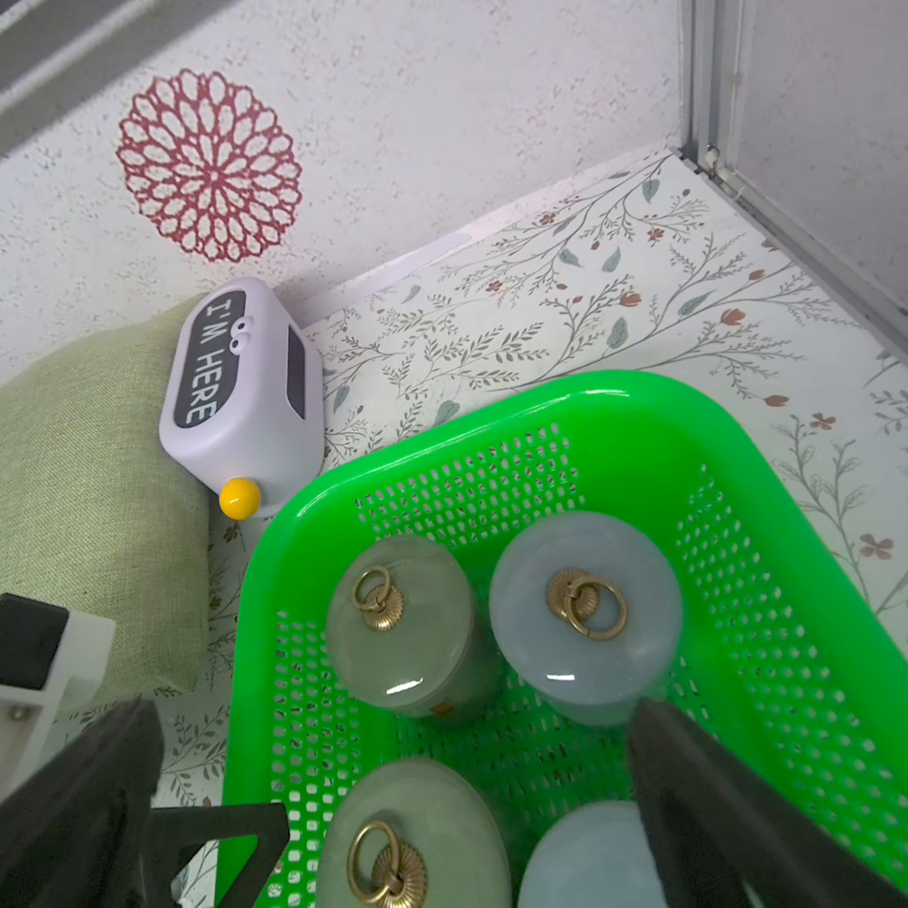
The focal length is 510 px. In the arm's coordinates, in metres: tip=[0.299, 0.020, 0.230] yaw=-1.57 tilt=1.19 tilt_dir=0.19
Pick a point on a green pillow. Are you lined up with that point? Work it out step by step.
Green pillow: at (48, 505)
Going straight down, the gripper lands at: (581, 832)
Offset right in the picture ~ -0.331 m
Offset up in the picture ~ 0.185 m
Picture right, in the arm's axes = (cos(yaw), sin(yaw)) = (cos(-1.57), sin(-1.57)) = (0.001, -1.000)
Picture up, in the arm's axes = (-sin(yaw), cos(yaw)) = (1.000, 0.001)
Move = offset right * picture right + offset up * picture up = -0.331 * (0.001, -1.000) + 0.185 * (1.000, 0.001) = (0.185, 0.331) m
Goal = tip + move = (0.299, 0.020) + (0.185, 0.331) = (0.484, 0.351) m
Length of the move = sqrt(0.185**2 + 0.331**2) = 0.379 m
Lined up (within 0.02 m)? 0.379 >= 0.02, so no
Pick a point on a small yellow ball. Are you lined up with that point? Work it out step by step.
Small yellow ball: at (240, 499)
Going straight down, the gripper lands at: (581, 832)
Offset right in the picture ~ -0.199 m
Offset up in the picture ~ 0.192 m
Picture right, in the arm's axes = (cos(yaw), sin(yaw)) = (cos(-1.57), sin(-1.57)) = (0.001, -1.000)
Picture up, in the arm's axes = (-sin(yaw), cos(yaw)) = (1.000, 0.001)
Move = offset right * picture right + offset up * picture up = -0.199 * (0.001, -1.000) + 0.192 * (1.000, 0.001) = (0.192, 0.199) m
Goal = tip + move = (0.299, 0.020) + (0.192, 0.199) = (0.491, 0.219) m
Length of the move = sqrt(0.192**2 + 0.199**2) = 0.277 m
Lined up (within 0.02 m)? 0.277 >= 0.02, so no
